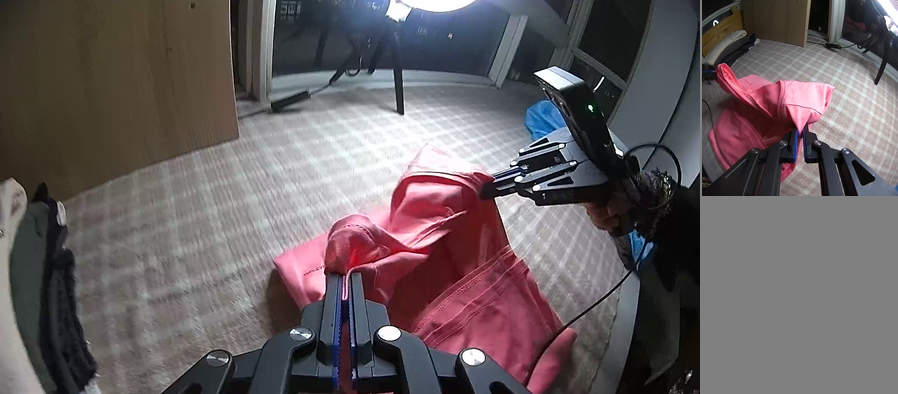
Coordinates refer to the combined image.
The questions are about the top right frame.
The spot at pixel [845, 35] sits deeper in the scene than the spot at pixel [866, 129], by 5.9 in.
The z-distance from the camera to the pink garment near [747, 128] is 7.1 in.
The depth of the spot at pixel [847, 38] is 13.9 in.
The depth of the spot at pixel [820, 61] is 12.6 in.
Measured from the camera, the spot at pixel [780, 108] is 5.1 in away.
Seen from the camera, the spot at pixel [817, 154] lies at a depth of 2.7 in.
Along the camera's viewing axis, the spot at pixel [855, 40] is 13.1 in out.
